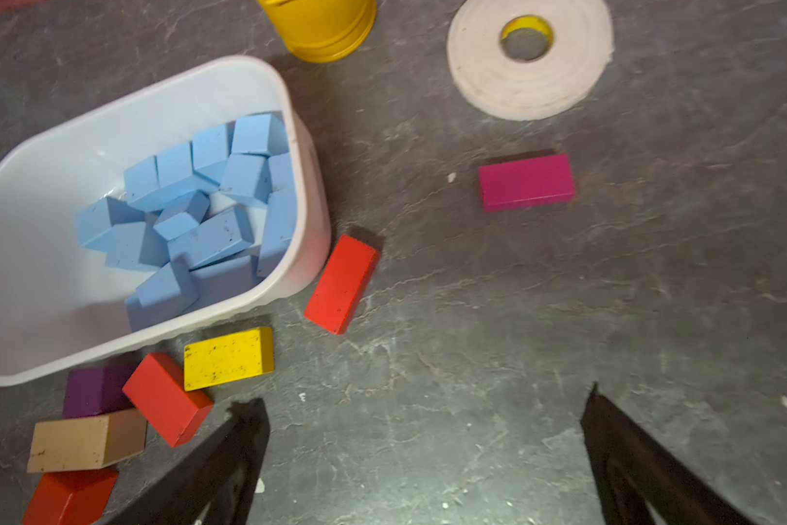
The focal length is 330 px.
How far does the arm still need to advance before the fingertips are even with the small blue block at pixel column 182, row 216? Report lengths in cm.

16.2 centimetres or so.

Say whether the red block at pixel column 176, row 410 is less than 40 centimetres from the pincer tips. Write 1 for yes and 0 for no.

1

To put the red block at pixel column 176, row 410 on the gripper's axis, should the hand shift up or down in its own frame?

The gripper should go down.

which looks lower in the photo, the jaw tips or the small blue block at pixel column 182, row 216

The jaw tips are lower in the photo.

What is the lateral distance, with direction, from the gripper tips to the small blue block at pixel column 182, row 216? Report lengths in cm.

About 18.3 centimetres left.

